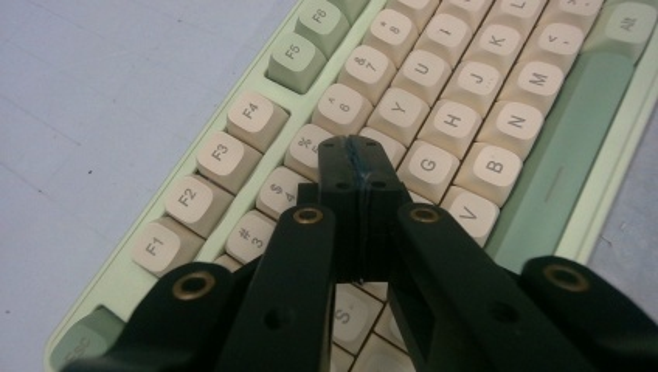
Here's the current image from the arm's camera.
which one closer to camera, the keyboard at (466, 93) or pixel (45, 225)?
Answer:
The keyboard at (466, 93)
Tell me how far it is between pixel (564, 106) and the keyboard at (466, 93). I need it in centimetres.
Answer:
About 3.4cm
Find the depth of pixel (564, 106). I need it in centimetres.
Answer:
About 11.7cm
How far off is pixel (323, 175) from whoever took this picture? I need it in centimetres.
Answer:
About 8.9cm
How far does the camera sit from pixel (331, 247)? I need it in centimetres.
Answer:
About 6.8cm
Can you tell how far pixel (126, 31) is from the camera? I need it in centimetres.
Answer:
About 20.1cm
